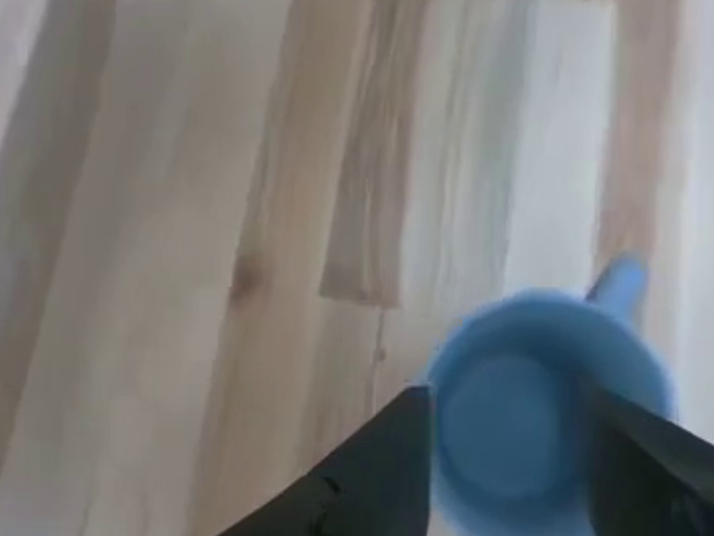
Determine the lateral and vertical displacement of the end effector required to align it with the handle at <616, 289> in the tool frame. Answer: 0.053m right / 0.024m down
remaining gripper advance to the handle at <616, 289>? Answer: 0.123m
